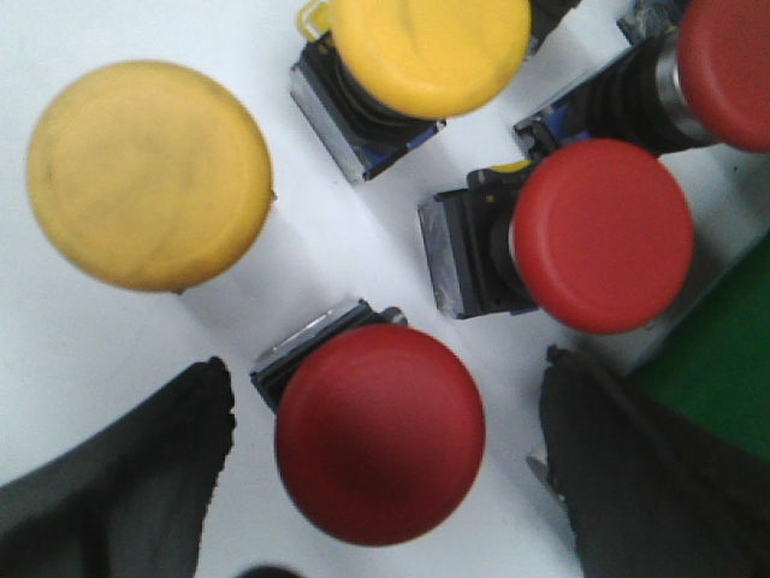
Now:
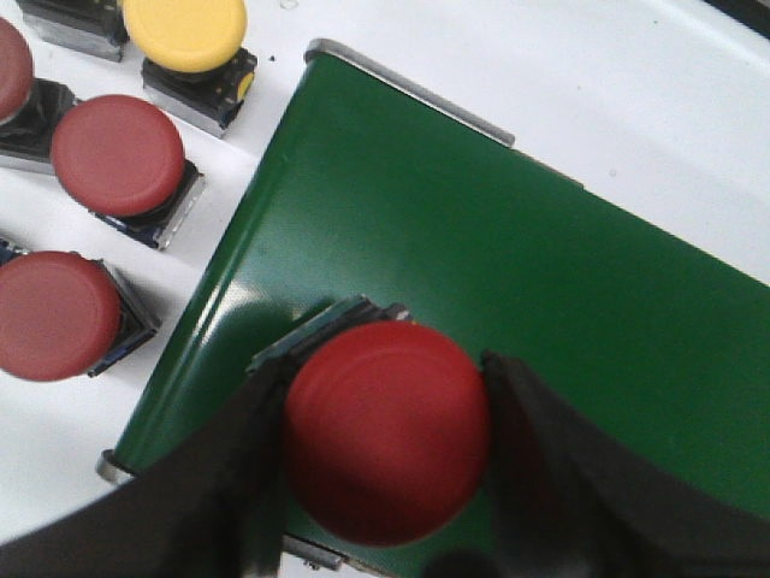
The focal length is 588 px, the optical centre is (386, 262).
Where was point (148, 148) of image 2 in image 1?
out of view
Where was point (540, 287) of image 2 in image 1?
out of view
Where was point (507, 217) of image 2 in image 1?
out of view
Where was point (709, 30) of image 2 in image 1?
out of view
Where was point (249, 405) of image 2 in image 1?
on the gripper
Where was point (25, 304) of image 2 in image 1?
[582, 223]
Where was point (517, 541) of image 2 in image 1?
on the gripper
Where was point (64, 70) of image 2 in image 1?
out of view
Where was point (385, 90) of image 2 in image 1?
out of view
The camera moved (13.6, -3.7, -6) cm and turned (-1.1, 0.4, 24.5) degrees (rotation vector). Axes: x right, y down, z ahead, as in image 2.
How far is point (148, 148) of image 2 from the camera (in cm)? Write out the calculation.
Match in image 1: out of view, so can't triangulate
Depth ≈ 18.6 cm
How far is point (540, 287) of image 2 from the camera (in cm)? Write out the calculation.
Match in image 1: out of view, so can't triangulate
Depth ≈ 22.4 cm
